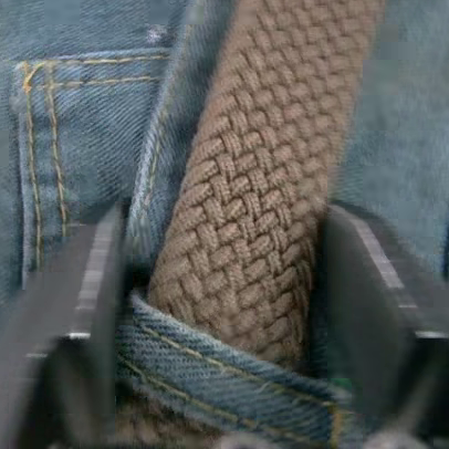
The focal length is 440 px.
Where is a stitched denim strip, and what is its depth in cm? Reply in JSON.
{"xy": [206, 379], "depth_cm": 7.0}
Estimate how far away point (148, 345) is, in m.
0.071
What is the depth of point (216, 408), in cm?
6.9
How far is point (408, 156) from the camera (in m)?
0.104
